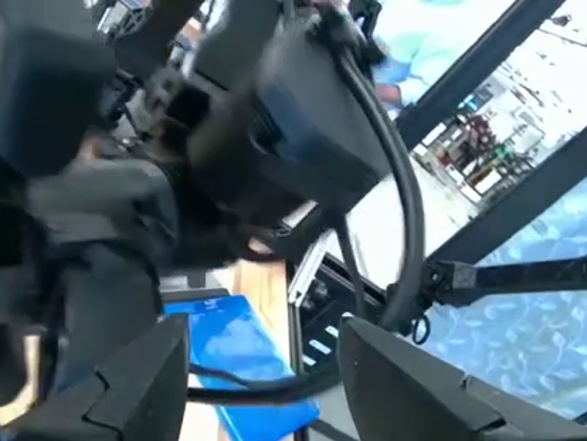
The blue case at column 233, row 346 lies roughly 435 millimeters from the fingertips.
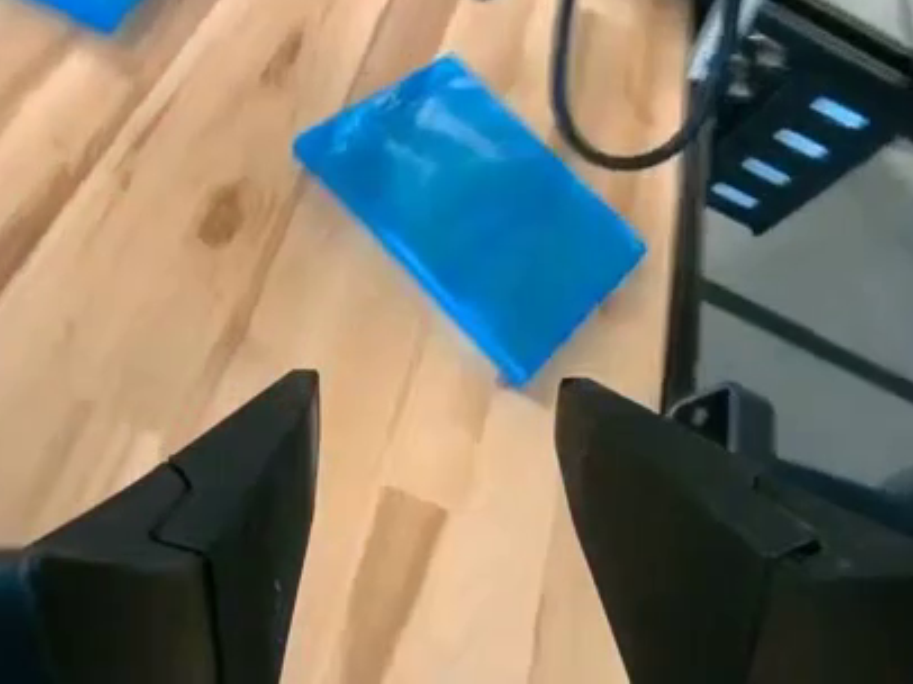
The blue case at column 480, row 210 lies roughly 326 millimeters from the fingertips.
